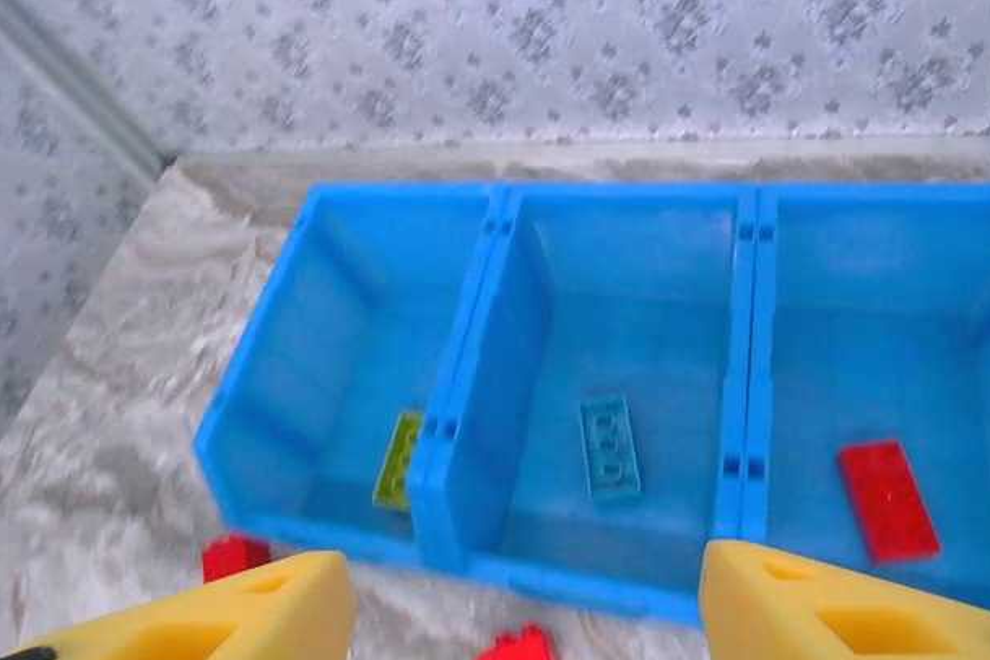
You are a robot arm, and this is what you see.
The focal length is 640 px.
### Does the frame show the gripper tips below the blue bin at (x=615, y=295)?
Yes.

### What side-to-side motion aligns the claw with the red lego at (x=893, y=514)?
Right 205 millimetres.

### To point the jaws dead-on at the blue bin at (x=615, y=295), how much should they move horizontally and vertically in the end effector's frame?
Right 73 millimetres, down 103 millimetres.

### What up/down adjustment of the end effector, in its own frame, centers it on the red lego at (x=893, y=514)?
Down 163 millimetres.

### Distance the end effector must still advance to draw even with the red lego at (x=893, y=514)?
Approximately 199 millimetres.

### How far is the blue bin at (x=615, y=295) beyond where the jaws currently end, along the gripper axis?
Approximately 372 millimetres.

